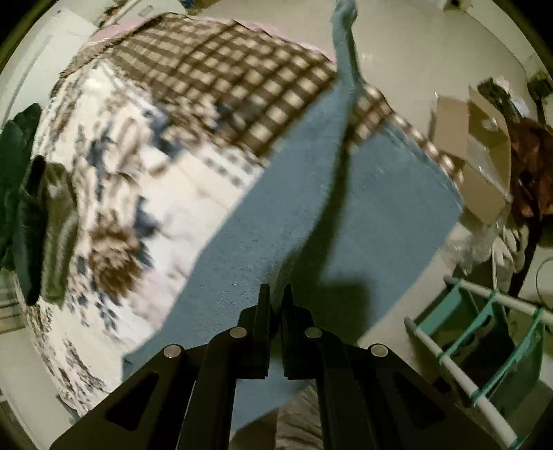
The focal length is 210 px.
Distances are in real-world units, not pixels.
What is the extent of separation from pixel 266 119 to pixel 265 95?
2.9 centimetres

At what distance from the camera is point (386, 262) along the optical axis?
0.17 meters

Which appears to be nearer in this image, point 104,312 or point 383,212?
point 383,212

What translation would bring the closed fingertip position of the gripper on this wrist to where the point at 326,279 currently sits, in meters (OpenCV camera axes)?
(0.041, 0.004, 0.043)

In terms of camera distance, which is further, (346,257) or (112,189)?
(112,189)

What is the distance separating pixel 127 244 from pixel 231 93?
0.24m

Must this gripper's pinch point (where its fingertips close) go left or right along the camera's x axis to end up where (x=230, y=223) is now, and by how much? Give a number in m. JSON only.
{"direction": "left", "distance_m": 0.047}

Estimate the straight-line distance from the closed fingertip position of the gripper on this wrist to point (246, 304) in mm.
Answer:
82

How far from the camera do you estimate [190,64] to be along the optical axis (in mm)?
202

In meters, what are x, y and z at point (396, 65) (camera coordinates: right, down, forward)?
(0.401, -0.549, 0.462)

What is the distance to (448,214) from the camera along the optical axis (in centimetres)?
15.6

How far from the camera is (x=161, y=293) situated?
0.786 ft

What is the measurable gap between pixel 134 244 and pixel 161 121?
6.52 inches

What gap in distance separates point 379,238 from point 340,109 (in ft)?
0.41

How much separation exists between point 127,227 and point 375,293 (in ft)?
1.00

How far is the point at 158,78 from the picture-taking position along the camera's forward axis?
0.21 meters

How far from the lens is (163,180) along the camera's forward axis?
0.747ft

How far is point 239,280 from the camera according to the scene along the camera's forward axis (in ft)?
0.67

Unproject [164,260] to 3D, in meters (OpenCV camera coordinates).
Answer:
(-0.138, 0.036, 0.237)

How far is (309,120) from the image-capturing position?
0.604 feet

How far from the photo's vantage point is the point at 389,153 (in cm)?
17.0

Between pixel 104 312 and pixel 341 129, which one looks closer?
pixel 341 129

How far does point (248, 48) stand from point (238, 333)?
10.96 inches

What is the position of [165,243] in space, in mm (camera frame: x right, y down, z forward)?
(-134, 15, 235)

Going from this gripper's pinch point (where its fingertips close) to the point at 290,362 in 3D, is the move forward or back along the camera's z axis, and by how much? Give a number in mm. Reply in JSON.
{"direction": "back", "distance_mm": 63}
